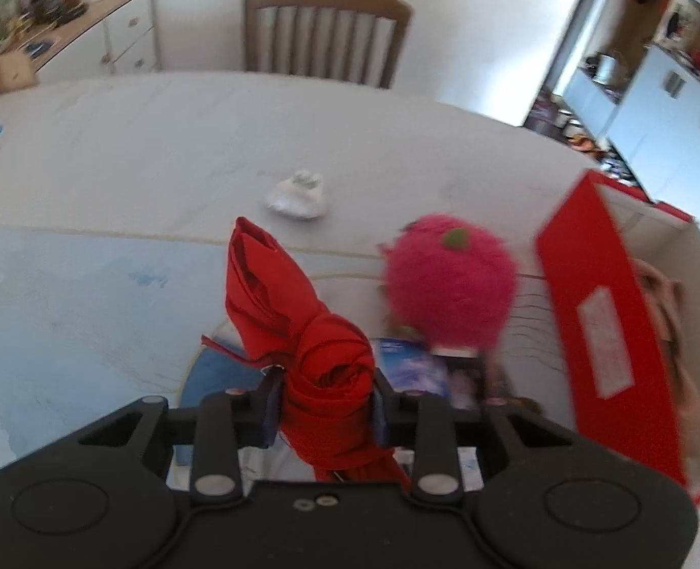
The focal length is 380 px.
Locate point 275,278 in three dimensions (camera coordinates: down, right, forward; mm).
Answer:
(-2, -26, 132)

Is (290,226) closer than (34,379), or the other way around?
(34,379)

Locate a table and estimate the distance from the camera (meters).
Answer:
[323,123], 0.406 meters

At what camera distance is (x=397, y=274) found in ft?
0.764

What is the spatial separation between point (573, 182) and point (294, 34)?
0.838 meters

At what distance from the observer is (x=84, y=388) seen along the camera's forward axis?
20.7cm

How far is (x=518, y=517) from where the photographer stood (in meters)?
0.050

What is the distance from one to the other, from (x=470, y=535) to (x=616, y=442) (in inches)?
9.59

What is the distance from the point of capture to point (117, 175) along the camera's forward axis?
12.44 inches

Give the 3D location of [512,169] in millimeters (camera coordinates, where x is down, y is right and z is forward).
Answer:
(-142, 204, 428)

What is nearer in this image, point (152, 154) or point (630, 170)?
point (152, 154)

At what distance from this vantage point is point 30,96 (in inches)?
15.26

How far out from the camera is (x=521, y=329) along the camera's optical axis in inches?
11.76

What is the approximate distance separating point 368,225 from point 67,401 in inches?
11.04

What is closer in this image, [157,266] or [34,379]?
[34,379]

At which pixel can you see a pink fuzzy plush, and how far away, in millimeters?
(451, 282), 207 millimeters

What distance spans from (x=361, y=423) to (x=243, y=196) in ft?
0.856

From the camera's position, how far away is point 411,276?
0.222 metres

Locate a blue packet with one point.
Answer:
[413, 368]

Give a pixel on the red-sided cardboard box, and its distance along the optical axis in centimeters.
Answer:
(606, 328), 24.0 centimeters

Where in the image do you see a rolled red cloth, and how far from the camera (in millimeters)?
[301, 328], 129 millimeters

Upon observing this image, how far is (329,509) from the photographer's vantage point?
2.17 inches
